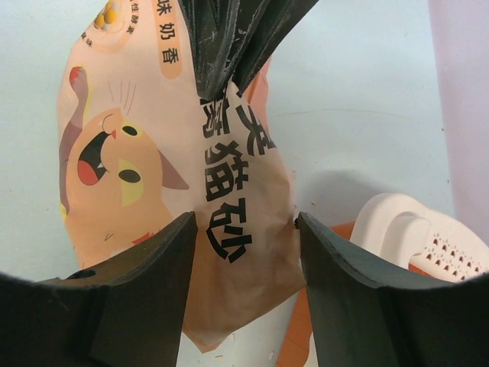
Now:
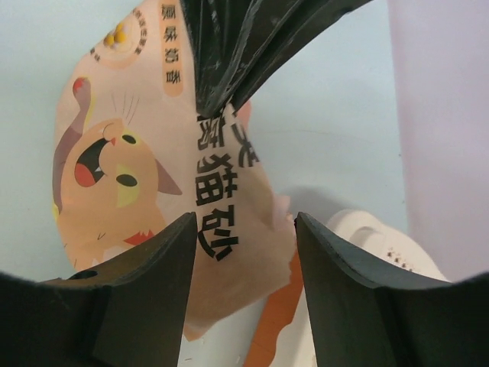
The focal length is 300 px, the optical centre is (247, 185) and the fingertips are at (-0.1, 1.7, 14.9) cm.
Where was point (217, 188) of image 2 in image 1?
[227, 180]
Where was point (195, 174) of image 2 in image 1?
[203, 166]
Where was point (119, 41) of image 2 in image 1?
[110, 21]
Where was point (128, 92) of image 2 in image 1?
[125, 78]
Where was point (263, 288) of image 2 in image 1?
[281, 293]
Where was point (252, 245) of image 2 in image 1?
[267, 243]
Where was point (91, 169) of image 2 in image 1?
[93, 166]
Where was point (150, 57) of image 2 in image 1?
[144, 36]
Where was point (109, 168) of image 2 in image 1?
[111, 164]
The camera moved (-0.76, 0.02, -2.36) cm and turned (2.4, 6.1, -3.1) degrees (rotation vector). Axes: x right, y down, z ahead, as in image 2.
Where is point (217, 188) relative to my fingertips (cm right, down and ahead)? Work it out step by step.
Match in image 1: (227, 180)
Lens distortion: small
With the camera's turn undone = (227, 180) rotated by (-2.4, -6.1, 3.1) degrees = (195, 191)
Shift in x = 195 - 217 = -22 px
Pixels from centre = 195 - 247 = -52 px
Depth = (focal length × move right - pixels from centre × move ahead) / shift = (300 × (-0.76) - (-52) × (-2.36)) / (-22) = (-228 - 122.72) / (-22) = -350.72 / (-22) = 15.9 cm
Right of the camera = (x - centre x) × depth / focal length = (217 - 247) × 15.9 / 300 = -1.6 cm
Down from the camera = (y - centre y) × depth / focal length = (188 - 185) × 15.9 / 300 = 0.2 cm
From the fingertips = (right, down, depth) - fingertips = (-1.6, 0.2, 15.9) - (-0.1, 1.7, 14.9) = (-1.5, -1.5, 1.0) cm
If I closed now, would that point be between the fingertips? no
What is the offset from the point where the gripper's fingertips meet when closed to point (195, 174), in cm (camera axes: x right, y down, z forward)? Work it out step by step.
Match in image 1: (203, 166)
Lens distortion: small
With the camera's turn undone = (203, 166) rotated by (-2.4, -6.1, 3.1) degrees = (171, 175)
Shift in x = 171 - 195 = -24 px
Pixels from centre = 171 - 247 = -76 px
Depth = (focal length × move right - pixels from centre × move ahead) / shift = (300 × (-0.76) - (-76) × (-2.36)) / (-24) = (-228 - 179.36) / (-24) = -407.36 / (-24) = 17.0 cm
Right of the camera = (x - centre x) × depth / focal length = (195 - 247) × 17.0 / 300 = -2.9 cm
Down from the camera = (y - centre y) × depth / focal length = (174 - 185) × 17.0 / 300 = -0.6 cm
From the fingertips = (right, down, depth) - fingertips = (-2.9, -0.6, 17.0) - (-0.1, 1.7, 14.9) = (-2.8, -2.3, 2.1) cm
If I closed now, would that point be between the fingertips? no
